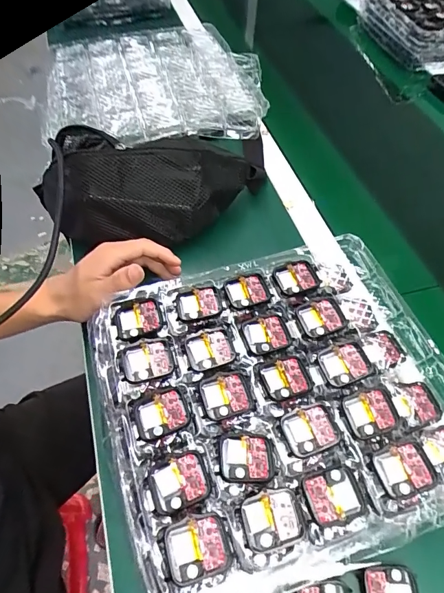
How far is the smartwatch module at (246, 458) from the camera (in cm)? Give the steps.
Opposite edges: (219, 458), (272, 458)
Actual span ≈ 4.1 cm
Span in the image = 272 − 219 = 53 px
Focal length ≈ 390 px
Distance from the camera = focal length × actual span / span in the image = 390 × 4.1 / 53 = 30.2 cm
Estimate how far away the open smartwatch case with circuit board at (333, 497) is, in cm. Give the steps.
Opposite edges: (324, 471), (342, 524)
Actual span ≈ 4.3 cm
Span in the image = √((342 − 324)² + (524 − 471)²) = 56 px
Distance from the camera = focal length × actual span / span in the image = 390 × 4.3 / 56 = 29.9 cm
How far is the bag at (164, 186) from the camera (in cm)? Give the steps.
Opposite edges: (42, 176), (258, 191)
Actual span ≈ 27.4 cm
Span in the image = √((258 − 42)² + (191 − 176)²) = 217 px
Distance from the camera = focal length × actual span / span in the image = 390 × 27.4 / 217 = 49.2 cm
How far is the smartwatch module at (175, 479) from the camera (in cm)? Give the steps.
Opposite edges: (151, 493), (206, 474)
Actual span ≈ 4.4 cm
Span in the image = √((206 − 151)² + (493 − 474)²) = 58 px
Distance from the camera = focal length × actual span / span in the image = 390 × 4.4 / 58 = 29.6 cm
